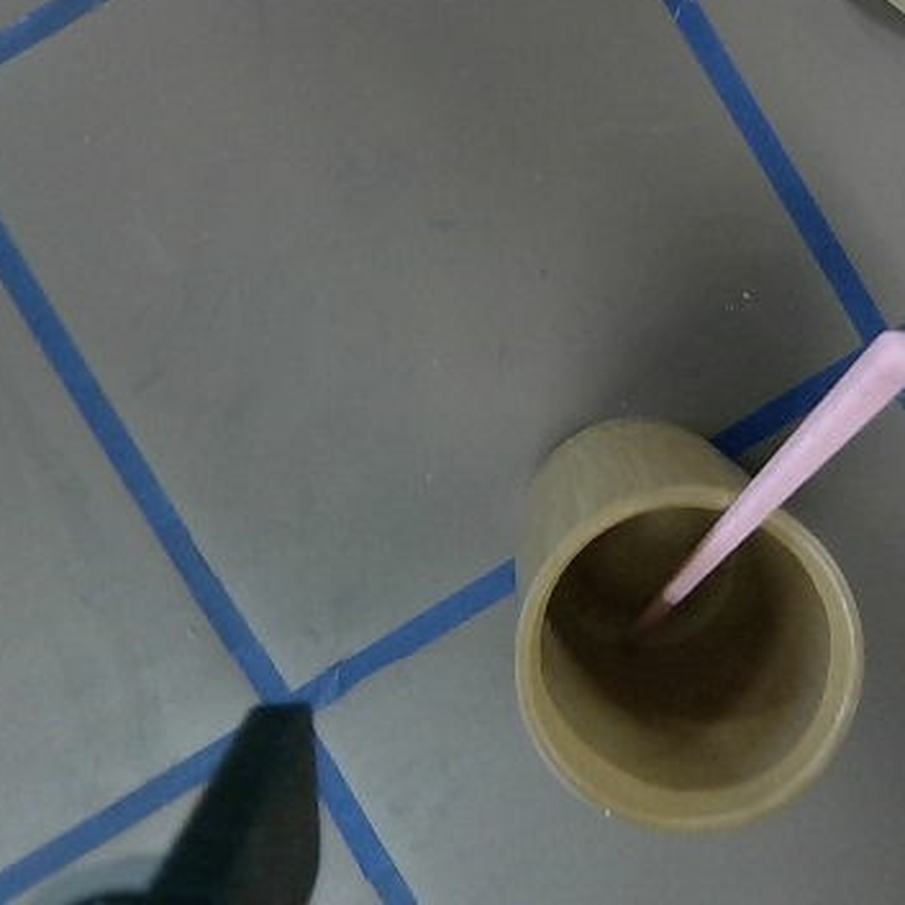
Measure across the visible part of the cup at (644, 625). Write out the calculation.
True size: about 8.0 cm
Edges: (519, 625), (857, 625)
Apparent size = 857 - 519 = 338 px
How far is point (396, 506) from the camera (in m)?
0.401
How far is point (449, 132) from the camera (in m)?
0.400
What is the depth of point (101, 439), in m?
0.396
